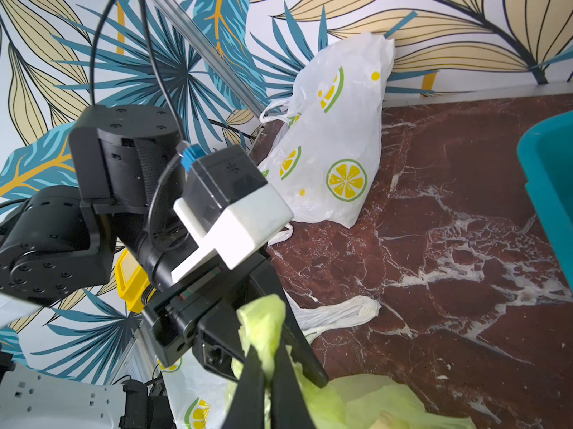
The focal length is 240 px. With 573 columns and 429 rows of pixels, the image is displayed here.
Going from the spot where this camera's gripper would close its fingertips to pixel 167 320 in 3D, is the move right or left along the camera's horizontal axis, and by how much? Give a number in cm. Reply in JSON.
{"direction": "left", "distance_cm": 6.6}

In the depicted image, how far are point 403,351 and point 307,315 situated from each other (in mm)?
141

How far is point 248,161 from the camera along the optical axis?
117 millimetres

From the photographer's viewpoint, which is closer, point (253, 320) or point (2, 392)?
point (253, 320)

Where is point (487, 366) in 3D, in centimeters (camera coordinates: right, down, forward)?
(22.5, 16.0, 29.6)

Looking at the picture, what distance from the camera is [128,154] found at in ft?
0.49

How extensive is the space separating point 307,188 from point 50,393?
0.47m

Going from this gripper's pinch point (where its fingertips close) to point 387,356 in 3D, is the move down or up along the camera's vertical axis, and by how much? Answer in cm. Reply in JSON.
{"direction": "down", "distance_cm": 13.4}

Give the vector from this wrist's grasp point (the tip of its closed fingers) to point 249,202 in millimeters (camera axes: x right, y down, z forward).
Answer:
(-9, -54, 11)

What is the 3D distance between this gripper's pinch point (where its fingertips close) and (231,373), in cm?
9.6

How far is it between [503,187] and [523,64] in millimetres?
189

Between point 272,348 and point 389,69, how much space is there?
44.9 cm

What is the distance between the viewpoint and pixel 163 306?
0.464ft

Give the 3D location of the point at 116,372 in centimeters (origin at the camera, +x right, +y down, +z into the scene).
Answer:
(-52.0, 45.1, 70.0)

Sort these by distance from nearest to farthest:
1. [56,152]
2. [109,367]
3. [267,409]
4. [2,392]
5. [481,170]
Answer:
1. [267,409]
2. [2,392]
3. [481,170]
4. [56,152]
5. [109,367]

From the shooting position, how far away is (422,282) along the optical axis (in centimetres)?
36.5

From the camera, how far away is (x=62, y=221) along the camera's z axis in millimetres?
172

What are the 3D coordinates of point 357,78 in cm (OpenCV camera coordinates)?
(11.2, -20.4, 39.7)

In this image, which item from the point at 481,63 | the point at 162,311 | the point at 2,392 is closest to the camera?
the point at 162,311

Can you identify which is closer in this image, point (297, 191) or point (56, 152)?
point (297, 191)

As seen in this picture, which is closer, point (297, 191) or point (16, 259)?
point (16, 259)

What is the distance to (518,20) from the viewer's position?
0.35 m

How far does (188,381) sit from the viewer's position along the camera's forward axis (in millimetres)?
473

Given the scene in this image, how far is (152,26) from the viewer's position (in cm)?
58.1

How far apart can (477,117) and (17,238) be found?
586 mm

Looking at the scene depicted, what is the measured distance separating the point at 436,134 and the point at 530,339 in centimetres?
30.1

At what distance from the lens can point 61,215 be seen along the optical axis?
0.17m
